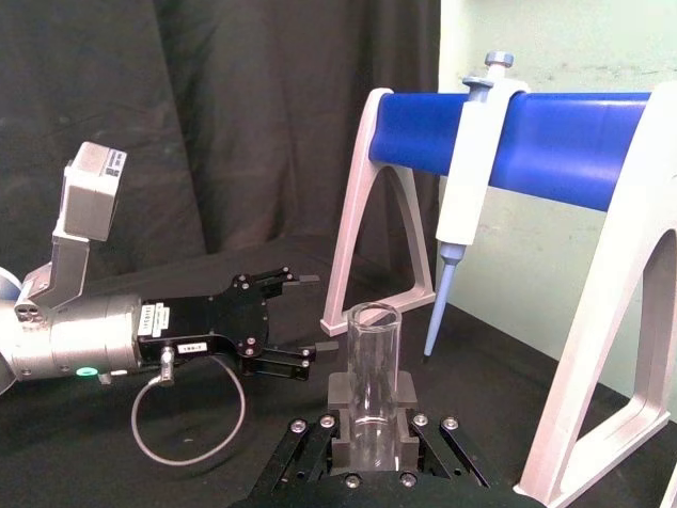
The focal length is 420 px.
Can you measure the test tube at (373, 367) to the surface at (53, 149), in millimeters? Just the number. 649
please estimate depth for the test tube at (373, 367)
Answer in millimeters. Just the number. 140
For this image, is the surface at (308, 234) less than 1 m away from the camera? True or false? True
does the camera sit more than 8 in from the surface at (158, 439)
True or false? True
